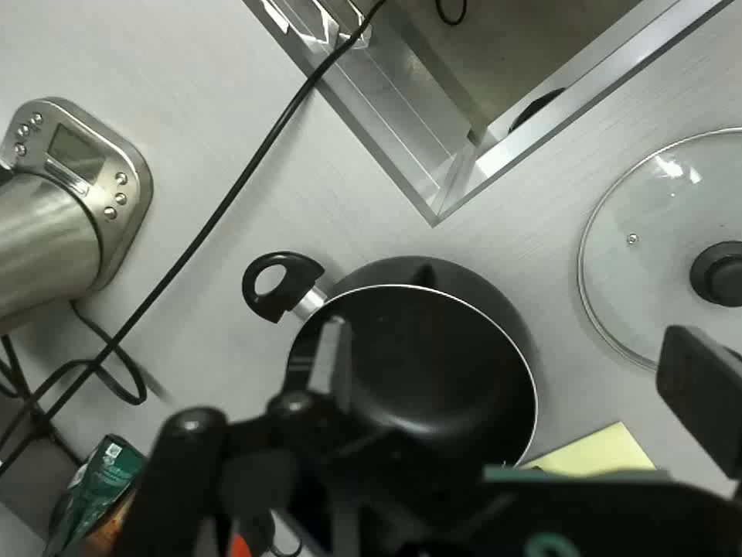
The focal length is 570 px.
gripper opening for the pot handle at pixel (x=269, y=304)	7.6 cm.
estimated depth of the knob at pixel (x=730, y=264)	47.5 cm.
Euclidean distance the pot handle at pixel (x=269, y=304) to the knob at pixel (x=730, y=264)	39.9 cm.
